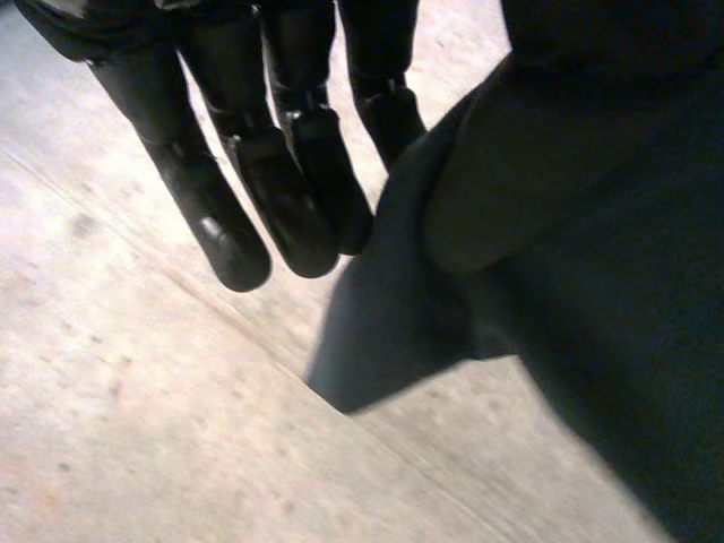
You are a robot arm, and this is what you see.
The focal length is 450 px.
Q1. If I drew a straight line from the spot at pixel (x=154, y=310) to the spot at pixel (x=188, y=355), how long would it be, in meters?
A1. Around 0.096 meters.

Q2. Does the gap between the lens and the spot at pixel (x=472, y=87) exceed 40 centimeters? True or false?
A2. True.

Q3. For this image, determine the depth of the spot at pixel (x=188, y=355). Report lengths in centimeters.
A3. Around 61.6 centimeters.

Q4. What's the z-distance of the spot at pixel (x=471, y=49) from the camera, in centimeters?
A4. Around 92.9 centimeters.

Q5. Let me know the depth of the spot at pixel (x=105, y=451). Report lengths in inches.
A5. Around 21.9 inches.

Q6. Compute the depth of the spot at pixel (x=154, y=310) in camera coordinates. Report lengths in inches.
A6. Around 25.7 inches.

